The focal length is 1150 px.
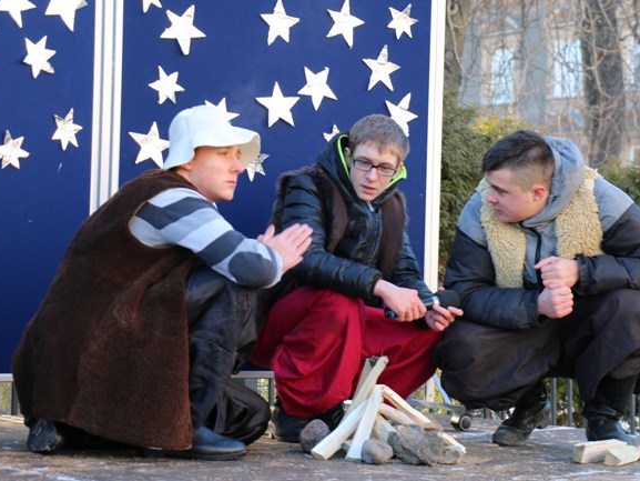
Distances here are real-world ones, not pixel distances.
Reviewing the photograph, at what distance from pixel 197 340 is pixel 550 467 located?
1.30m

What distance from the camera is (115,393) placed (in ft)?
12.0

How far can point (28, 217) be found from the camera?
477cm

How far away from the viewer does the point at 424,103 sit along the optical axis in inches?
219

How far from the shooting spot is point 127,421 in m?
3.63

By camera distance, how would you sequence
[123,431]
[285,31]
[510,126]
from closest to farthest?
1. [123,431]
2. [285,31]
3. [510,126]

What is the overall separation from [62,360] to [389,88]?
237 centimetres

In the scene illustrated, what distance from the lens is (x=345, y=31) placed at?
5.37 m

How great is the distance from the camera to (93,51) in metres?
4.87

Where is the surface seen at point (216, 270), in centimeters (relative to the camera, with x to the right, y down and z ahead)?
(-35, 10, 385)

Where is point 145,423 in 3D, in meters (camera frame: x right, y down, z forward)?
(-0.55, 0.58, 3.63)

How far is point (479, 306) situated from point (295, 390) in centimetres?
80

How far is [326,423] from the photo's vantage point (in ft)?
14.4

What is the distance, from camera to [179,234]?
3.80m

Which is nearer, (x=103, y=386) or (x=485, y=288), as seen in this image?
(x=103, y=386)

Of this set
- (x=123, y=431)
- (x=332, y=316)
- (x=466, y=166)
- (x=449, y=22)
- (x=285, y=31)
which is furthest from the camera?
(x=449, y=22)

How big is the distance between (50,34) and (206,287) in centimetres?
157

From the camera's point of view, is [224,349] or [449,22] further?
[449,22]

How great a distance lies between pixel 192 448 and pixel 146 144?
1.61 m

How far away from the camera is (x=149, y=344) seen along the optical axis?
3.70 m

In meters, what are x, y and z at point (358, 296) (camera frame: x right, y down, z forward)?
(0.15, 0.21, 4.35)

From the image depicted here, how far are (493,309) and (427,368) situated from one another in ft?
1.50

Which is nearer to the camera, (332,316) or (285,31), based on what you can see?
(332,316)
